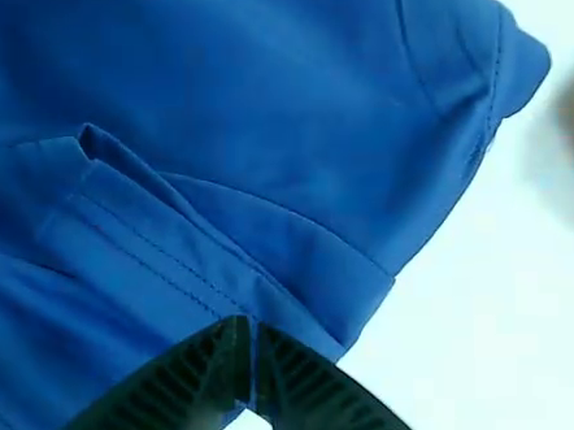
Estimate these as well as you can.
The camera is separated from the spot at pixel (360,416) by 3.9 in.
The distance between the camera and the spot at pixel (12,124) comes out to 7.0 in.
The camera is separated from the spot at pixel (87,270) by 6.8 in.
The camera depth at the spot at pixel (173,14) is 6.9 in.
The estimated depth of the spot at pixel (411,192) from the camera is 7.2 in.
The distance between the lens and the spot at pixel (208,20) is 7.0 in.
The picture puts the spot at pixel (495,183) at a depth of 7.8 in.
